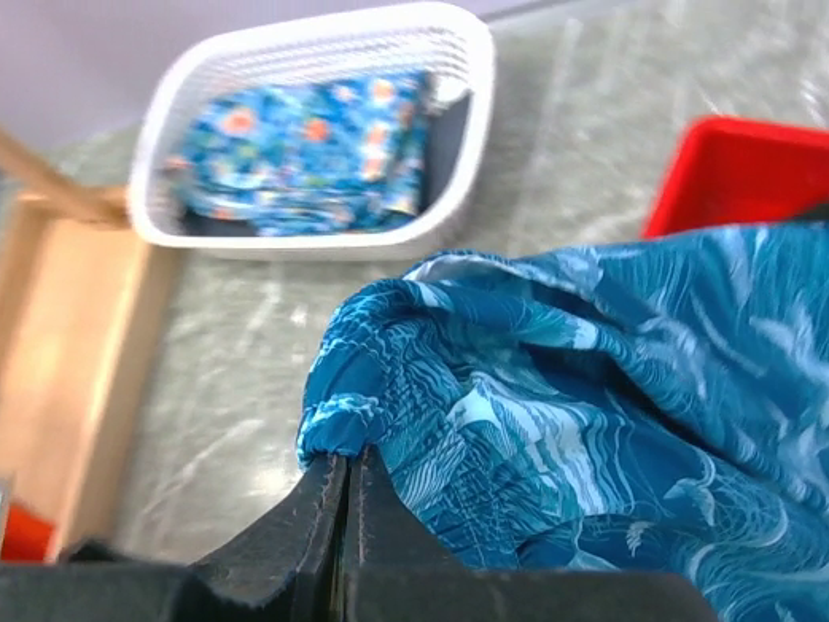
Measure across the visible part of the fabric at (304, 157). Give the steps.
Physical span ≈ 25.8 cm
Endpoints: (171, 165), (423, 150)
Apparent span = √((423 − 171)² + (165 − 150)²) = 252 px
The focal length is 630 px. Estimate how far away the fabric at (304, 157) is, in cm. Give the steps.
Distance = focal length × physical span / apparent span = 630 × 25.8 / 252 = 64.5 cm
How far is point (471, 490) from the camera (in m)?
0.180
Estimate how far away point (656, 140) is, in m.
0.543
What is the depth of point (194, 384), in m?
0.650
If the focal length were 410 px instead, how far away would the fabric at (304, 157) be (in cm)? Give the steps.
Distance = focal length × physical span / apparent span = 410 × 25.8 / 252 = 42.0 cm
